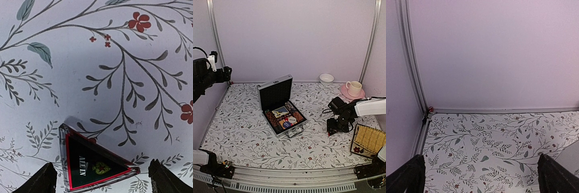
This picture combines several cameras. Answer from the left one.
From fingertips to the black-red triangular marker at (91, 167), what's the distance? approx. 1.1 centimetres
